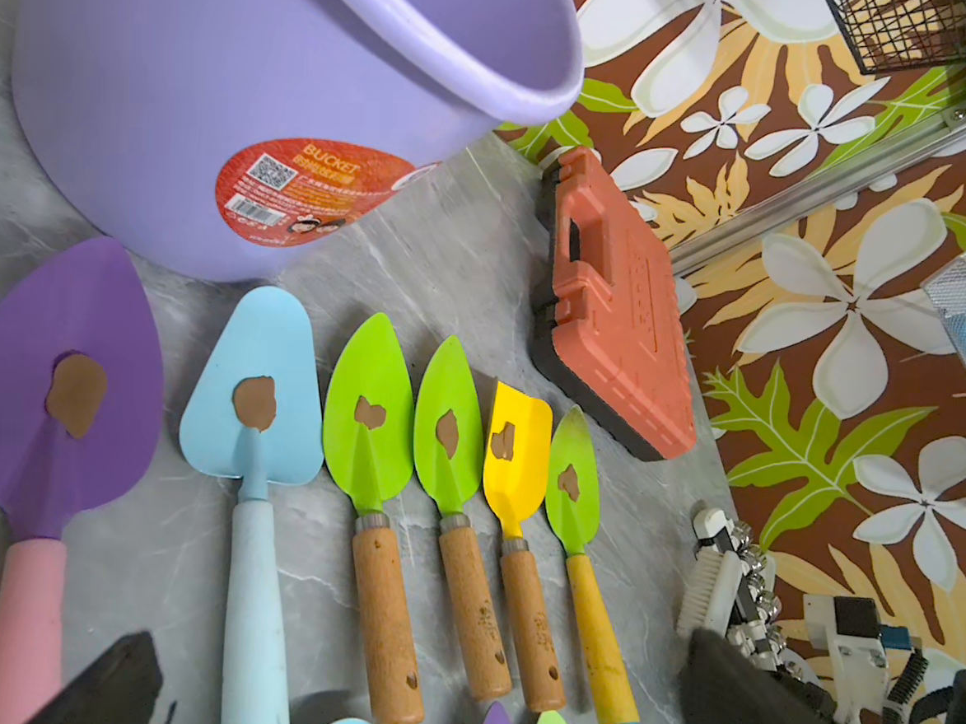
The TCP reaches the bucket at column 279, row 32 after a tool-frame translation of 3.6 centimetres left, 9.3 centimetres up and 10.6 centimetres forward.
Measured from the fingertips, the light-blue trowel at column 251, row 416 is 19.2 centimetres away.
